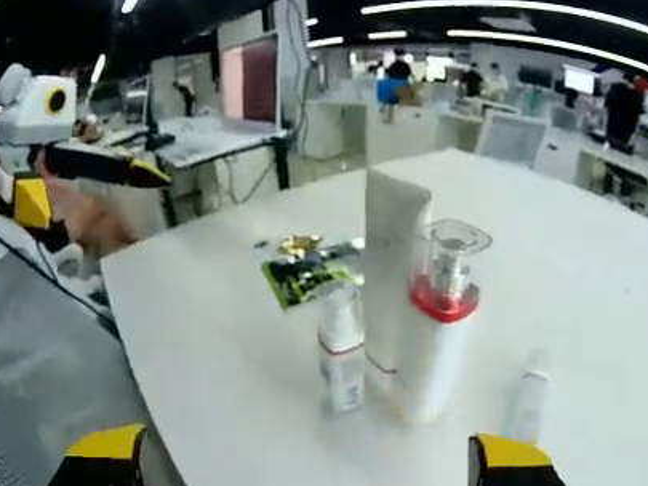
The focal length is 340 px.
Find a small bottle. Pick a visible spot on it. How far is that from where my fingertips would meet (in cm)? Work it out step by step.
Where the fingertips would meet: pixel (336, 417), depth: about 12.8 cm
Small bottle: pixel (340, 336), depth: about 21.8 cm
Forward = object depth - fingertip depth = 21.8 - 12.8 = 9.0 cm
Right of the fingertips: about 0.9 cm
Down from the fingertips: about -1.8 cm
Distance = sqrt(forward^2 + right^2 + down^2) = sqrt(9.0^2 + 0.9^2 + (-1.8)^2) = 9.2 cm
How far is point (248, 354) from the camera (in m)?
0.339
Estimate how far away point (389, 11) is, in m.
4.144
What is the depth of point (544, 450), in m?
0.208
